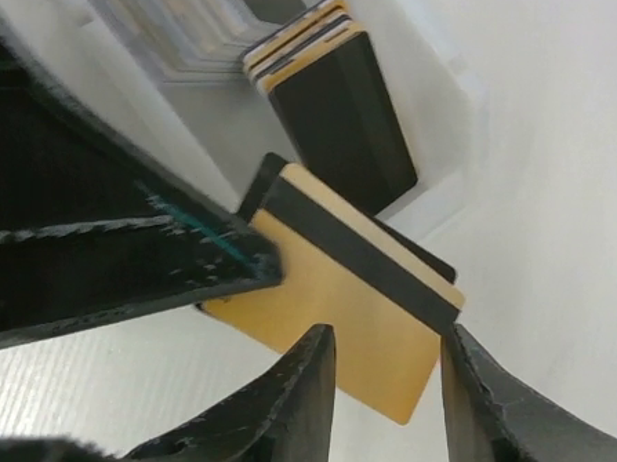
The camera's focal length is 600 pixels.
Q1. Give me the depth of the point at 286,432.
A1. 8.4 cm

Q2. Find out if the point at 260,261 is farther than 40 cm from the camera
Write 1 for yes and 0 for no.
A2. 0

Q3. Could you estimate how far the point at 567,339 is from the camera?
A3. 31.8 cm

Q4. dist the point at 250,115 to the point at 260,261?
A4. 14.8 cm

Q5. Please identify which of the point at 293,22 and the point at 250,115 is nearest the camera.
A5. The point at 293,22

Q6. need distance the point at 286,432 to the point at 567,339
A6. 28.0 cm

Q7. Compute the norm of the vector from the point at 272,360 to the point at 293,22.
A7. 15.6 cm

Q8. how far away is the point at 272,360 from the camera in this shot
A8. 29.4 cm

